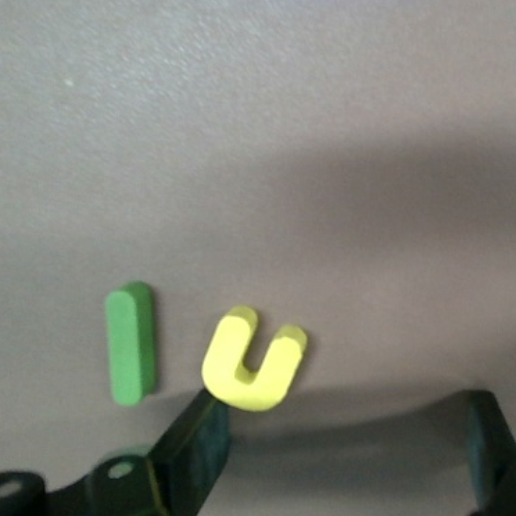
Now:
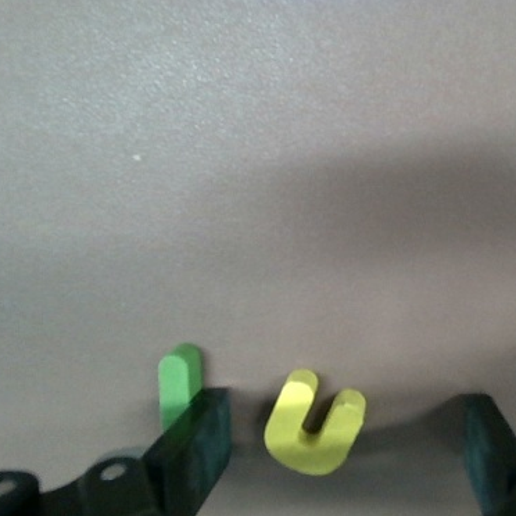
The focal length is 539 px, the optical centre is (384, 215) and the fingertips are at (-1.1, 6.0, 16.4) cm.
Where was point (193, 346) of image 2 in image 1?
[145, 284]
